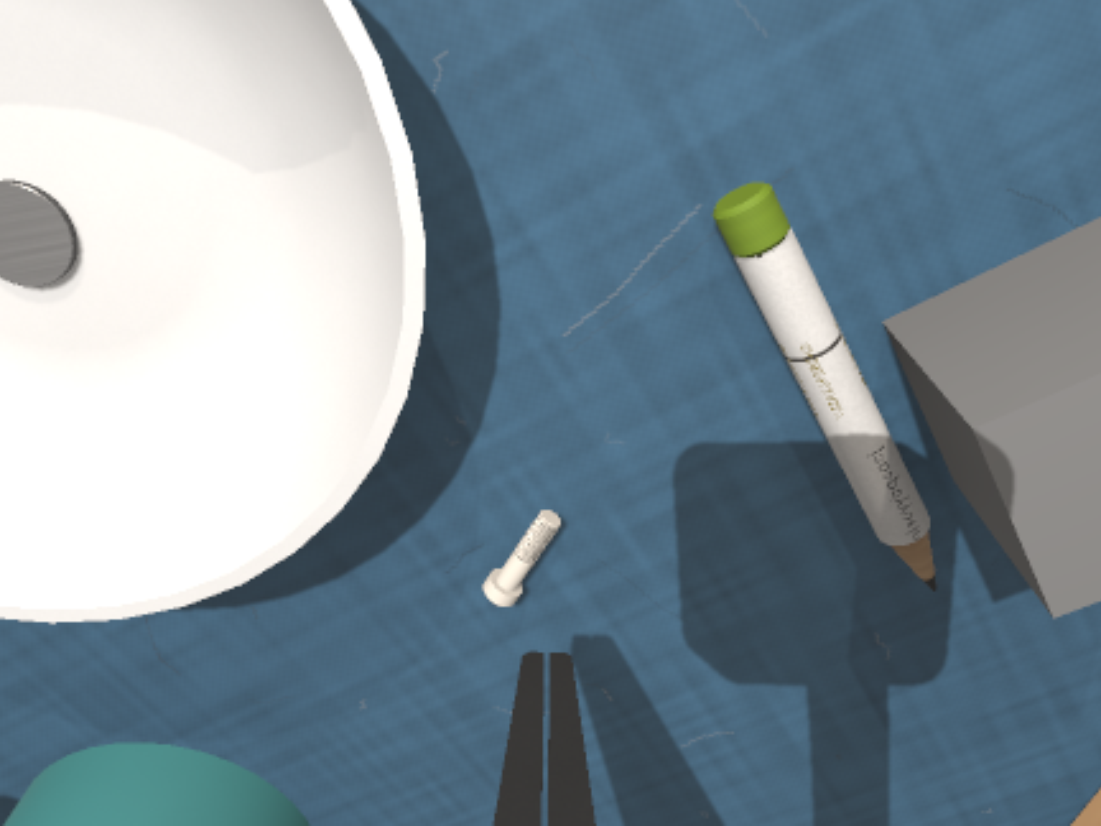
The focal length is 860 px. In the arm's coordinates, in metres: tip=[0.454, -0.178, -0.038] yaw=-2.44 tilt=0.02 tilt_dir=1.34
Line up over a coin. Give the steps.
Coin: pixel (21, 233)
Going straight down, the gripper lands at: (551, 549)
Gap right in the image ~ -0.092 m
Gap up in the image ~ 0.070 m
Image right, in the arm's axes = (cos(yaw), sin(yaw)) = (cos(-2.44), sin(-2.44)) = (-0.764, -0.645)
Image up, in the arm's axes = (-sin(yaw), cos(yaw)) = (0.645, -0.764)
Move = gap right * image right + gap up * image up = -0.092 * (-0.764, -0.645) + 0.070 * (0.645, -0.764) = (0.115, 0.006) m
Target = tip + move = (0.454, -0.178) + (0.115, 0.006) = (0.569, -0.172) m
Length of the move = sqrt(0.115**2 + 0.006**2) = 0.115 m
Lined up before moving (within 0.02 m)? 0.115 >= 0.02, so no
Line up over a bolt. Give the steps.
Bolt: pixel (521, 562)
Going straight down, the gripper lands at: (551, 549)
Gap right in the image ~ -0.006 m
Gap up in the image ~ 0.001 m
Image right, in the arm's axes = (cos(yaw), sin(yaw)) = (cos(-2.44), sin(-2.44)) = (-0.764, -0.645)
Image up, in the arm's axes = (-sin(yaw), cos(yaw)) = (0.645, -0.764)
Move = gap right * image right + gap up * image up = -0.006 * (-0.764, -0.645) + 0.001 * (0.645, -0.764) = (0.005, 0.003) m
Target = tip + move = (0.454, -0.178) + (0.005, 0.003) = (0.459, -0.175) m
Length of the move = sqrt(0.005**2 + 0.003**2) = 0.006 m
Lined up before moving (within 0.02 m)? 0.006 < 0.02, so yes
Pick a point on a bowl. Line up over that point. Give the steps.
Bowl: pixel (172, 299)
Going straight down, the gripper lands at: (551, 549)
Gap right in the image ~ -0.069 m
Gap up in the image ~ 0.057 m
Image right, in the arm's axes = (cos(yaw), sin(yaw)) = (cos(-2.44), sin(-2.44)) = (-0.764, -0.645)
Image up, in the arm's axes = (-sin(yaw), cos(yaw)) = (0.645, -0.764)
Move = gap right * image right + gap up * image up = -0.069 * (-0.764, -0.645) + 0.057 * (0.645, -0.764) = (0.089, 0.001) m
Target = tip + move = (0.454, -0.178) + (0.089, 0.001) = (0.543, -0.177) m
Length of the move = sqrt(0.089**2 + 0.001**2) = 0.089 m
Lined up before moving (within 0.02 m)? 0.089 >= 0.02, so no
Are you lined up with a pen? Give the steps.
Pen: pixel (824, 370)
Going straight down, the gripper lands at: (551, 549)
Gap right in the image ~ 0.048 m
Gap up in the image ~ 0.049 m
Image right, in the arm's axes = (cos(yaw), sin(yaw)) = (cos(-2.44), sin(-2.44)) = (-0.764, -0.645)
Image up, in the arm's axes = (-sin(yaw), cos(yaw)) = (0.645, -0.764)
Move = gap right * image right + gap up * image up = 0.048 * (-0.764, -0.645) + 0.049 * (0.645, -0.764) = (-0.005, -0.068) m
Target = tip + move = (0.454, -0.178) + (-0.005, -0.068) = (0.449, -0.246) m
Length of the move = sqrt((-0.005)**2 + (-0.068)**2) = 0.068 m
Lined up (within 0.02 m)? 0.068 >= 0.02, so no
